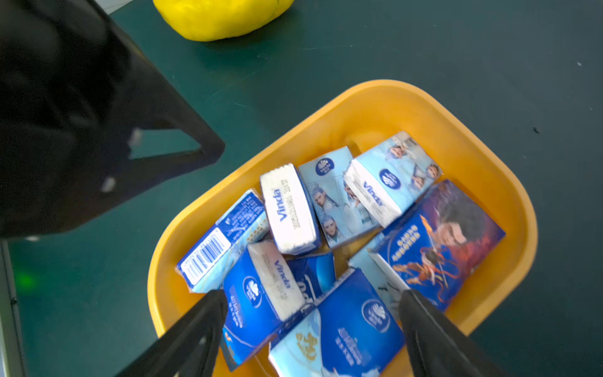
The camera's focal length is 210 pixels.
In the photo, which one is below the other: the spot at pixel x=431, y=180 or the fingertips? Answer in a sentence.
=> In the photo, the fingertips are below the spot at pixel x=431, y=180.
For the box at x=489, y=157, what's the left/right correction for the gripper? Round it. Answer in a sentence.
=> The sideways correction needed to align the end effector with the box at x=489, y=157 is 5 in right.
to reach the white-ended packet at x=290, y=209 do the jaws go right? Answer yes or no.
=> No
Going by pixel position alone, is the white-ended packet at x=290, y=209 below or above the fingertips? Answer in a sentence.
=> In the shot, the white-ended packet at x=290, y=209 is above the fingertips.
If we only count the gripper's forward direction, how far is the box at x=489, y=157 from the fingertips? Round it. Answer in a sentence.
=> Counting only the direction the gripper points, the box at x=489, y=157 is ahead of the jaw tips by 3 in.
